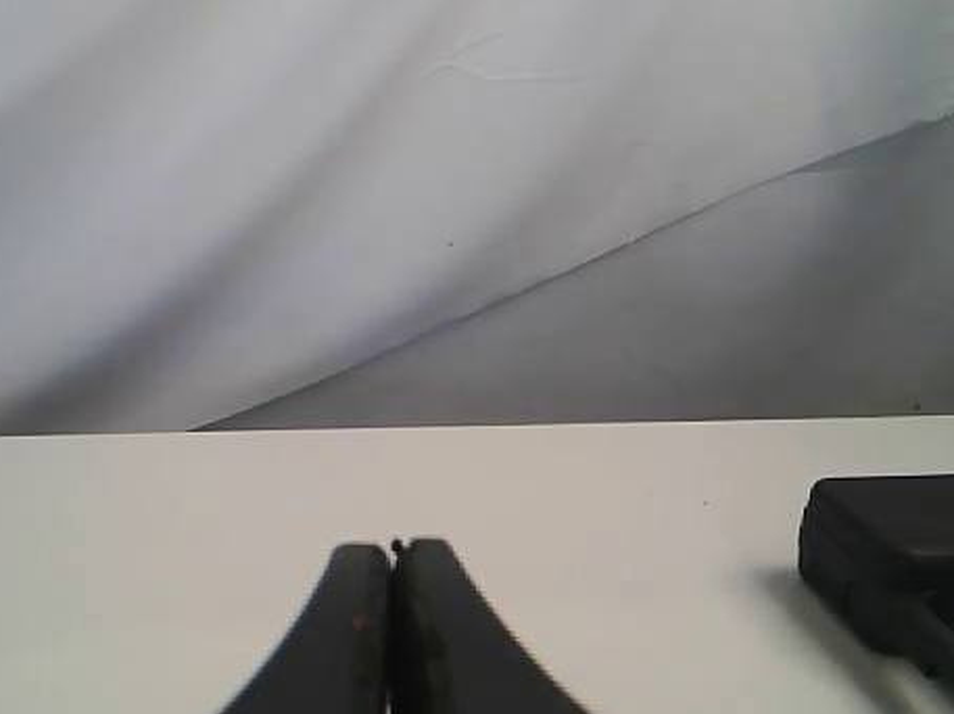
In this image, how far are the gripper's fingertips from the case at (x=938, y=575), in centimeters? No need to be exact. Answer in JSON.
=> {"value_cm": 43}
